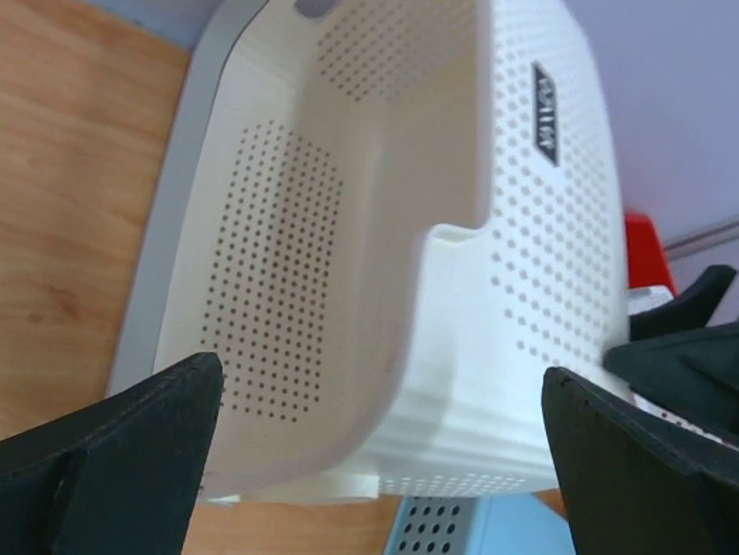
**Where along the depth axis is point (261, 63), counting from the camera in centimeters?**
From the look of it, point (261, 63) is 48.8 centimeters from the camera.

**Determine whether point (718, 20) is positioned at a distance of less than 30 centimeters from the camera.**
no

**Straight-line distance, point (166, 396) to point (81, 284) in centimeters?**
Measured in 3D, the distance from point (166, 396) to point (81, 284) is 29.4 centimeters.

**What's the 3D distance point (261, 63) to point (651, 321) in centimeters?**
From point (261, 63) to point (651, 321) it is 37.4 centimeters.

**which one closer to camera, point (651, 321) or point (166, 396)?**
Between point (651, 321) and point (166, 396), the one that comes first in depth is point (166, 396).

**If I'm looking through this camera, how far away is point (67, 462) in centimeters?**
The depth of point (67, 462) is 7.7 centimeters.

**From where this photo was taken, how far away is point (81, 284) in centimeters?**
The distance from the camera to point (81, 284) is 36.4 centimeters.

